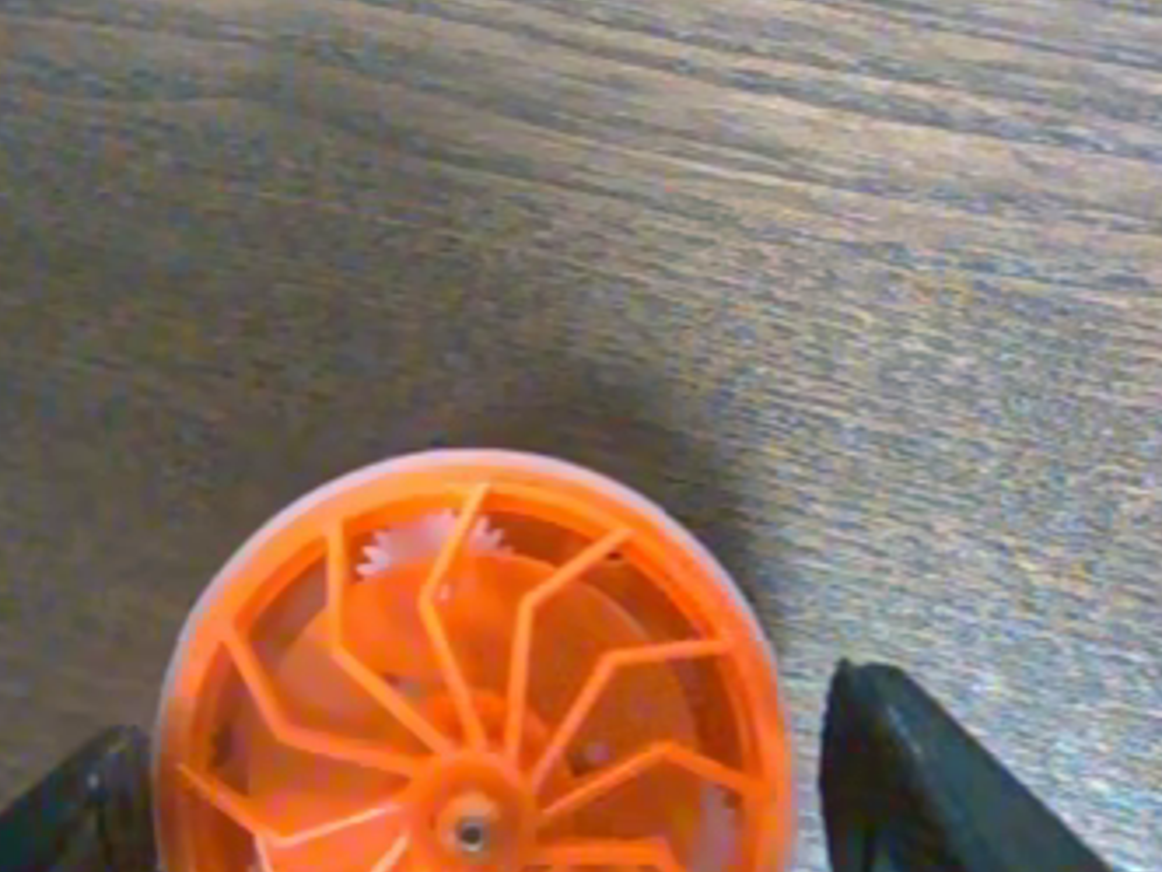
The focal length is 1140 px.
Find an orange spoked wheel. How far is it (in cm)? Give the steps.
Location: (477, 747)
Opposite edges: (159, 728), (782, 728)
Span in pixels = 782 - 159 = 623 px
Physical span ≈ 4.9 cm
Depth = focal length × physical span / span in pixels = 1140 × 4.9 / 623 = 9.0 cm
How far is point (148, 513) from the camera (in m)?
0.116
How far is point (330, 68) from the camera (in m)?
0.120
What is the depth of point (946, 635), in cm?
11.2
